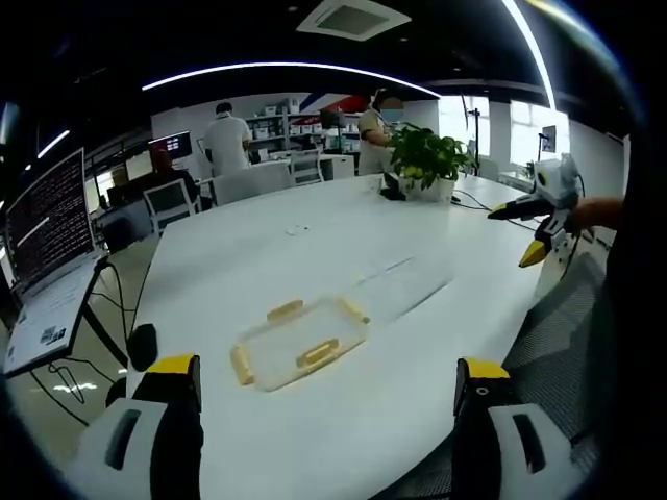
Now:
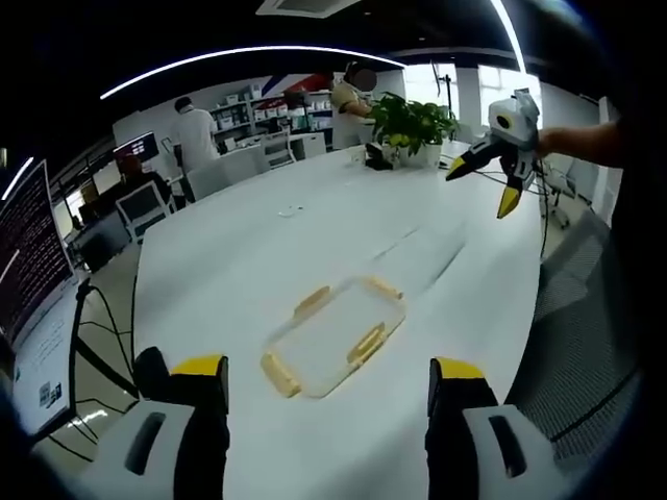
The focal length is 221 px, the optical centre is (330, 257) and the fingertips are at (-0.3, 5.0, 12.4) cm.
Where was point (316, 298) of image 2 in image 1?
[288, 309]
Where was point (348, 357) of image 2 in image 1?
[297, 361]
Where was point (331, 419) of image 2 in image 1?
[273, 410]
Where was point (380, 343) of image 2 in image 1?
[333, 357]
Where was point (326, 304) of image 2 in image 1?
[298, 317]
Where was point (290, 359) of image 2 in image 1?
[253, 354]
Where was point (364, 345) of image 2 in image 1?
[313, 354]
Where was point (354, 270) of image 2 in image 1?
[332, 290]
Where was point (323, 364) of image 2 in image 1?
[279, 364]
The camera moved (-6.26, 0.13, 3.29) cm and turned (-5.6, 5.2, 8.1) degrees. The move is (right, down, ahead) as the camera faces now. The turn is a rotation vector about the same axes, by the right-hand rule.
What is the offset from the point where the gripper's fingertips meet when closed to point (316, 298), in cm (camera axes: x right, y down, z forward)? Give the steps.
Same point in image 1: (288, 309)
Lens distortion: small
With the camera's turn undone = (288, 309) rotated by (5.6, -5.2, -8.1) degrees = (274, 294)
Parallax in x = 274 − 316 = -42 px
Pixels from centre = 274 − 330 = -56 px
Depth = (focal length × move right − pixels from centre × move ahead) / parallax = (221 × (-6.26) − (-56) × 3.29) / (-42) = (-1383.46 − (-184.24)) / (-42) = -1199.22 / (-42) = 28.6 cm
Right of the camera = (x − centre x) × depth / focal length = (316 − 330) × 28.6 / 221 = -1.8 cm
Down from the camera = (y − centre y) × depth / focal length = (298 − 257) × 28.6 / 221 = 5.3 cm
Offset = (right, down, depth) − fingertips = (-1.8, 5.3, 28.6) − (-0.3, 5.0, 12.4) = (-1.5, 0.3, 16.2) cm
If I closed now, would that point be between the fingertips? no
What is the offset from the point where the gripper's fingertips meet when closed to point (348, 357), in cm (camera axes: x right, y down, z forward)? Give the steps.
Same point in image 1: (297, 361)
Lens distortion: small
With the camera's turn undone = (297, 361) rotated by (5.6, -5.2, -8.1) degrees = (291, 342)
Parallax in x = 291 − 348 = -57 px
Pixels from centre = 291 − 330 = -39 px
Depth = (focal length × move right − pixels from centre × move ahead) / parallax = (221 × (-6.26) − (-39) × 3.29) / (-57) = (-1383.46 − (-128.31)) / (-57) = -1255.15 / (-57) = 22.0 cm
Right of the camera ≈ 2.0 cm
Down from the camera ≈ 10.7 cm
Offset = (right, down, depth) − fingertips = (2.0, 10.7, 22.0) − (-0.3, 5.0, 12.4) = (2.3, 5.7, 9.6) cm
If I closed now, would that point be between the fingertips? no
